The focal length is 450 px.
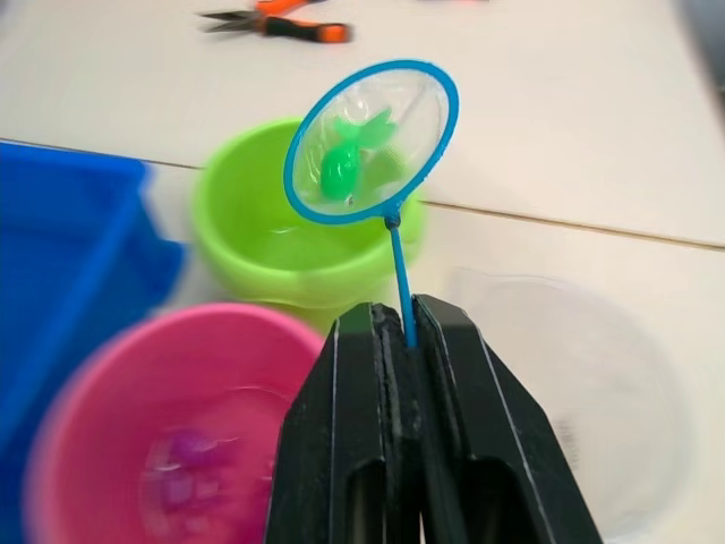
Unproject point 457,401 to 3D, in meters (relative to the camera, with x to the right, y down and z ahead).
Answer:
(0.013, 0.018, 0.061)

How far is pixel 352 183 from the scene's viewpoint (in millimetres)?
179

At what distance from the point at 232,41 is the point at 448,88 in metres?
0.363

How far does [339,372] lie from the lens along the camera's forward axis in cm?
6.6

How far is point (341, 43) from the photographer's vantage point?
0.460 m

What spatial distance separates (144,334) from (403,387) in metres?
0.140

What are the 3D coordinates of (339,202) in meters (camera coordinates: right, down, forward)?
(-0.009, -0.027, 0.178)

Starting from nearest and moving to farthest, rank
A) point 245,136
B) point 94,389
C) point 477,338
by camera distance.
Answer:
point 477,338, point 94,389, point 245,136

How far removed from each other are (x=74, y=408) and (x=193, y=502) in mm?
81

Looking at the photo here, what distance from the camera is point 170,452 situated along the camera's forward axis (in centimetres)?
20.8

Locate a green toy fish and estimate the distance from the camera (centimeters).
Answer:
(341, 164), 18.2 centimeters

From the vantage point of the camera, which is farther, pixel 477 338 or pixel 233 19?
pixel 233 19

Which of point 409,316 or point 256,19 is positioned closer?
point 409,316

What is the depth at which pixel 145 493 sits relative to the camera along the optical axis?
19.7cm

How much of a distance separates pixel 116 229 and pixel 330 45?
328mm

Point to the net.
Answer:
(372, 139)

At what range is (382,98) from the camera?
0.183 m

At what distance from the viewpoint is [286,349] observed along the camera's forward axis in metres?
0.185

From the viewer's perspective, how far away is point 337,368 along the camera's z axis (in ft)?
0.220
